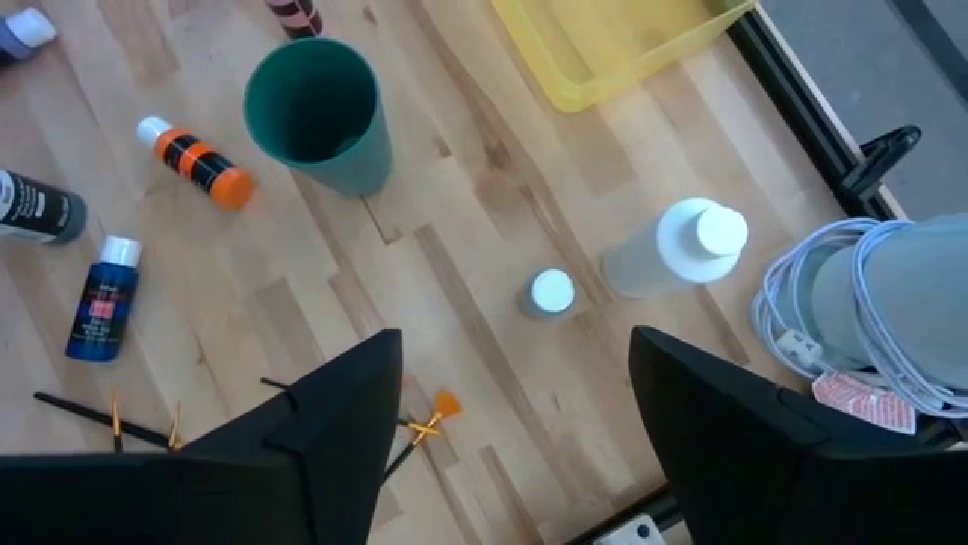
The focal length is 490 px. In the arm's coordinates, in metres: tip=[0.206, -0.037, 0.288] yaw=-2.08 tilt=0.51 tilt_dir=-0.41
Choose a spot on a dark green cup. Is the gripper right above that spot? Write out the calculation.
Dark green cup: pixel (313, 111)
Going straight down, the gripper lands at: (514, 346)
Gap right in the image ≈ -0.154 m
Gap up in the image ≈ 0.177 m
Image right, in the arm's axes = (cos(yaw), sin(yaw)) = (cos(-2.08), sin(-2.08)) = (-0.487, -0.873)
Image up, in the arm's axes = (-sin(yaw), cos(yaw)) = (0.873, -0.487)
Move = gap right · image right + gap up · image up = -0.154 · (-0.487, -0.873) + 0.177 · (0.873, -0.487) = (0.230, 0.048) m
New position = tip + move = (0.206, -0.037) + (0.230, 0.048) = (0.436, 0.011) m
Distance to move = √(0.230² + 0.048²) = 0.235 m
Lined up (within 0.02 m)? 0.235 ≥ 0.02, so no
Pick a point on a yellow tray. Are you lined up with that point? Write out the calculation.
Yellow tray: pixel (596, 44)
Going straight down, the gripper lands at: (514, 346)
Gap right in the image ≈ 0.075 m
Gap up in the image ≈ 0.268 m
Image right, in the arm's axes = (cos(yaw), sin(yaw)) = (cos(-2.08), sin(-2.08)) = (-0.487, -0.873)
Image up, in the arm's axes = (-sin(yaw), cos(yaw)) = (0.873, -0.487)
Move = gap right · image right + gap up · image up = 0.075 · (-0.487, -0.873) + 0.268 · (0.873, -0.487) = (0.197, -0.196) m
New position = tip + move = (0.206, -0.037) + (0.197, -0.196) = (0.403, -0.233) m
Distance to move = √(0.197² + (-0.196)²) = 0.278 m
Lined up (within 0.02 m)? 0.278 ≥ 0.02, so no
